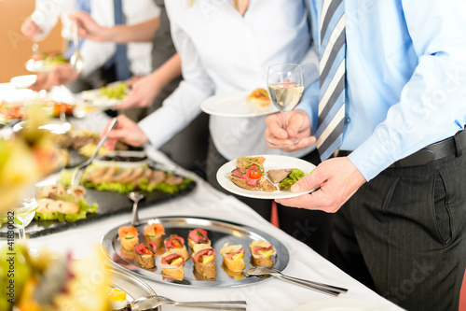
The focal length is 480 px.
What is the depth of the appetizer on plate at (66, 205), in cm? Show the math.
Opposite edges: (37, 202), (97, 204)
Physical size ≈ 21.6 cm
Apparent size = √((97 - 37)² + (204 - 202)²) = 60 px
Depth = focal length × physical size / apparent size = 480 × 21.6 / 60 = 172.8 cm
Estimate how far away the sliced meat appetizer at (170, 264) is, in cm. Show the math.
Opposite edges: (172, 252), (172, 279)
Physical size ≈ 7.0 cm
Apparent size = 279 - 252 = 27 px
Depth = focal length × physical size / apparent size = 480 × 7.0 / 27 = 124.4 cm
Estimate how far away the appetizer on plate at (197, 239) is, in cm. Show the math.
Opposite edges: (187, 241), (210, 241)
Physical size ≈ 6.8 cm
Apparent size = 210 - 187 = 23 px
Depth = focal length × physical size / apparent size = 480 × 6.8 / 23 = 141.9 cm
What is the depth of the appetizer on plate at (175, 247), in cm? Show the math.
Opposite edges: (163, 242), (189, 255)
Physical size ≈ 8.1 cm
Apparent size = √((189 - 163)² + (255 - 242)²) = 29 px
Depth = focal length × physical size / apparent size = 480 × 8.1 / 29 = 134.1 cm
